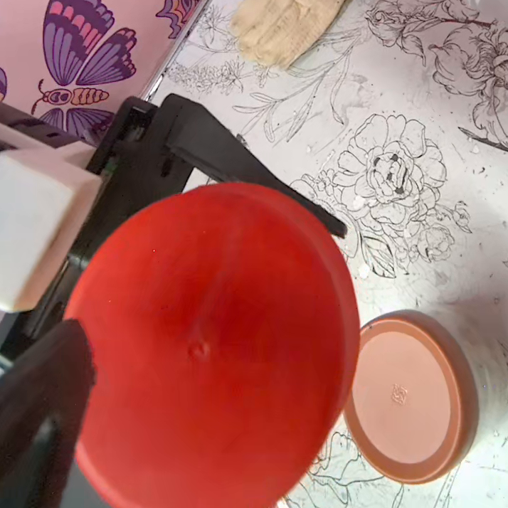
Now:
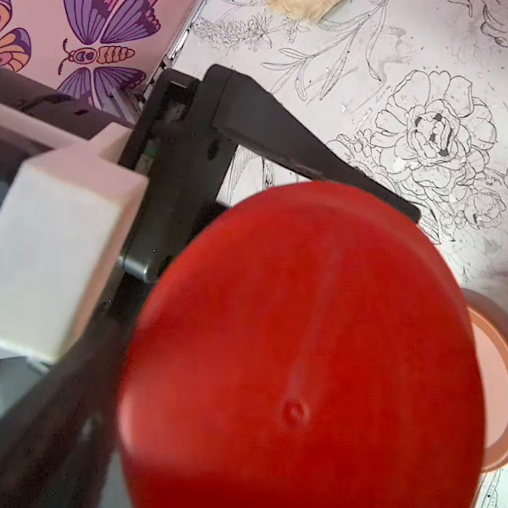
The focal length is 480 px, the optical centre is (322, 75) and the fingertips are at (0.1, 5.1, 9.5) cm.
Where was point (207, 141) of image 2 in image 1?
[161, 160]
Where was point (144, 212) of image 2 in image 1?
[99, 213]
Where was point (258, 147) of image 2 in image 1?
[205, 166]
